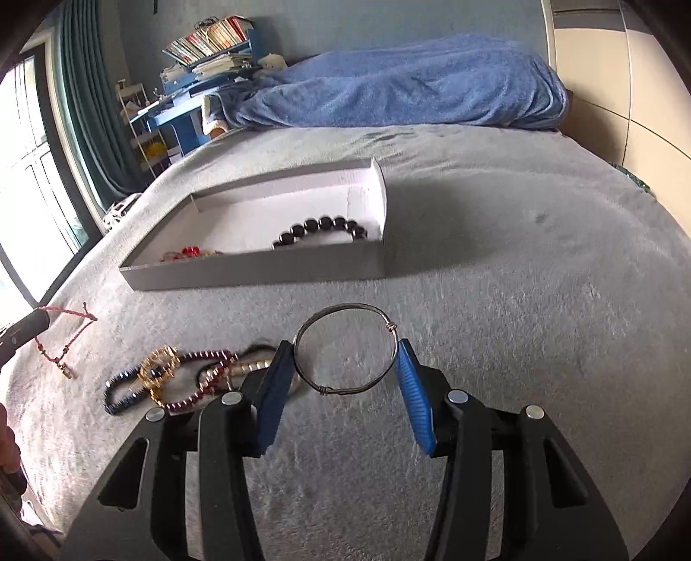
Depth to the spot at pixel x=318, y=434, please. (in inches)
4.9 in
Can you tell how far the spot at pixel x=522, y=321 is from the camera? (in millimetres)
152 mm
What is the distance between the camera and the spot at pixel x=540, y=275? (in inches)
7.0 in
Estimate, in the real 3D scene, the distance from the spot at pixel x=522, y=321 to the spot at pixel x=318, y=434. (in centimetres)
15.0 cm
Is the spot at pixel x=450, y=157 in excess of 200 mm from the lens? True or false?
true
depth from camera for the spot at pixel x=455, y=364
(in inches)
5.6 in
